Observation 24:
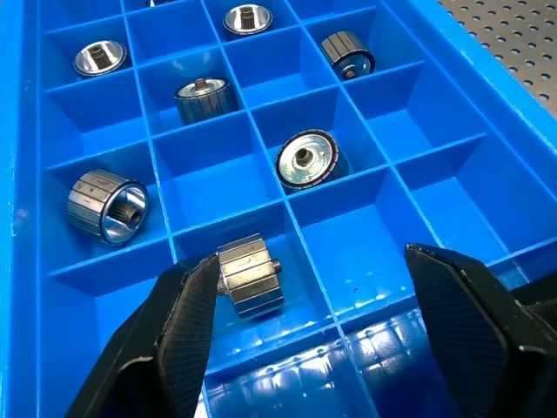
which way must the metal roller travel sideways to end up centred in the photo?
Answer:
right
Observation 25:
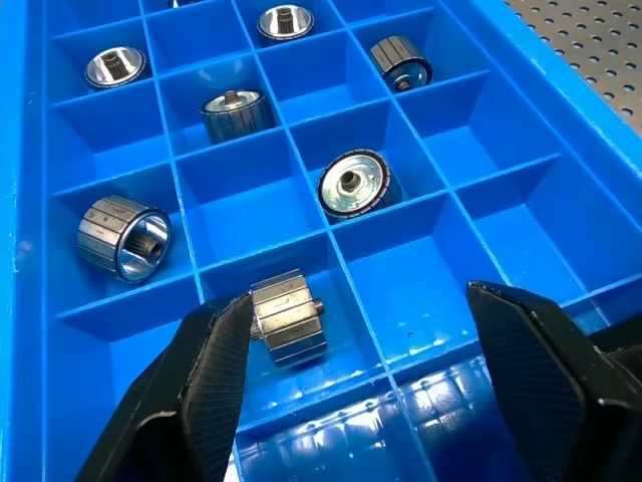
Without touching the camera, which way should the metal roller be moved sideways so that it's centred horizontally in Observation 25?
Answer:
right
